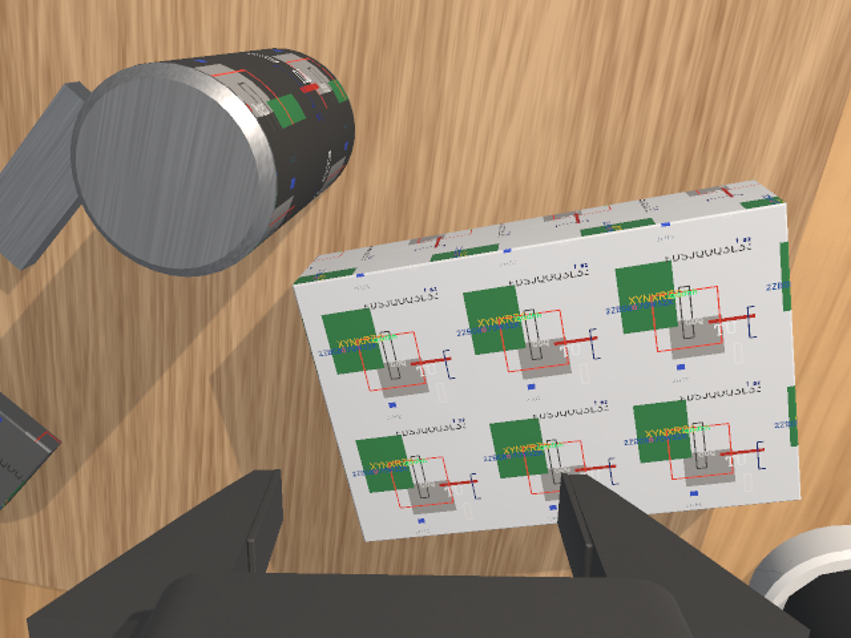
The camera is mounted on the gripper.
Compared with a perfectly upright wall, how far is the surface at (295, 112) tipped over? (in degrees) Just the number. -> 0
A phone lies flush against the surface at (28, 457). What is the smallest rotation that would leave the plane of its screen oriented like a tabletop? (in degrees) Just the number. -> 0
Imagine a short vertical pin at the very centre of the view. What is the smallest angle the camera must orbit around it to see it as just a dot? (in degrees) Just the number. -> 23
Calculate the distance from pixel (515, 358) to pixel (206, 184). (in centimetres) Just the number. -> 15.0
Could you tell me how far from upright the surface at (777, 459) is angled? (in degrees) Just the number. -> 90
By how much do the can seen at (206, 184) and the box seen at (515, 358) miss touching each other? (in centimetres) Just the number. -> 2.8
